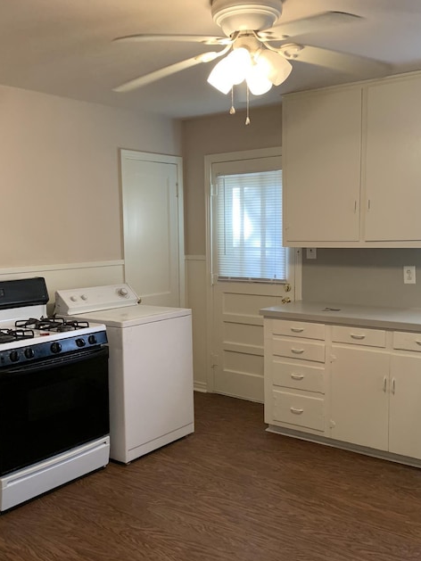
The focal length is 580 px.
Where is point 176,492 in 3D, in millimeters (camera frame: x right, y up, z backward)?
(-194, -1199, -3261)

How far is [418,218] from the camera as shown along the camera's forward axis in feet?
11.9

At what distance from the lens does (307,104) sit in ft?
13.3

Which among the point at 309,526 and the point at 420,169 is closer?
the point at 309,526

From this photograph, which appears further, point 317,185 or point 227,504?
point 317,185

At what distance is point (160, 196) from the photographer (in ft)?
16.3

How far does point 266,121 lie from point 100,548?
11.0 feet

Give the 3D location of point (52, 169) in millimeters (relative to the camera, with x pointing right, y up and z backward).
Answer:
(-1102, 774, -4102)

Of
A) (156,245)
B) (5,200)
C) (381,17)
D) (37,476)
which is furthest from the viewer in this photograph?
(156,245)

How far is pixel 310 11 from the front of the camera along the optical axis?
2.62 meters

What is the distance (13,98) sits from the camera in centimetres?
384

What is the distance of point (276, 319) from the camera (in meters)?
4.04

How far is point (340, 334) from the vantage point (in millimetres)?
3736

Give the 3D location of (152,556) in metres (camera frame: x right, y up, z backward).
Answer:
(-0.26, -1.26, -2.62)

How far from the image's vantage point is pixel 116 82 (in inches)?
148

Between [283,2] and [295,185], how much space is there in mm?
1747

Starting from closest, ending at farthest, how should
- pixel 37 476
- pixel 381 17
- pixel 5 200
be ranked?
pixel 381 17
pixel 37 476
pixel 5 200

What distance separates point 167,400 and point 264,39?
2.35 meters

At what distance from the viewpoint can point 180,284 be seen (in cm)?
526

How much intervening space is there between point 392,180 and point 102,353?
2.11m

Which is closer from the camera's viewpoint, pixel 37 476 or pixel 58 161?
pixel 37 476

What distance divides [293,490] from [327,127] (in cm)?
235

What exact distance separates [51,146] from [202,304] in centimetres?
192
